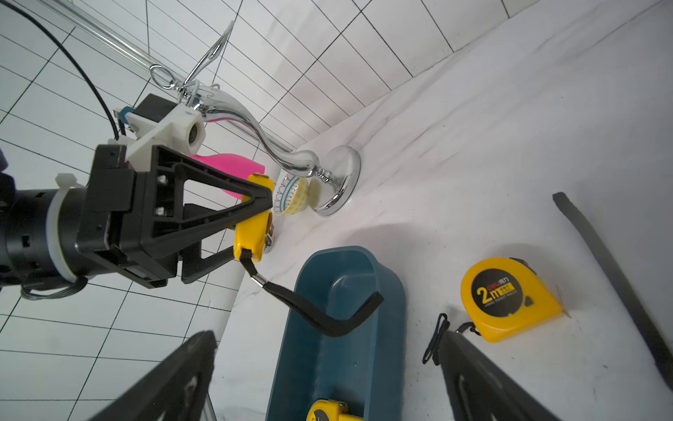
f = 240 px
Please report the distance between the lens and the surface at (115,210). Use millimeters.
about 125 mm
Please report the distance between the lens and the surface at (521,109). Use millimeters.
about 257 mm
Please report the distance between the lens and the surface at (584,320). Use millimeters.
about 167 mm
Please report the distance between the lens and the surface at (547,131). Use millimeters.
about 230 mm
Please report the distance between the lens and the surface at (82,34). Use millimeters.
about 604 mm
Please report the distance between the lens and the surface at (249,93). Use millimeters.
about 673 mm
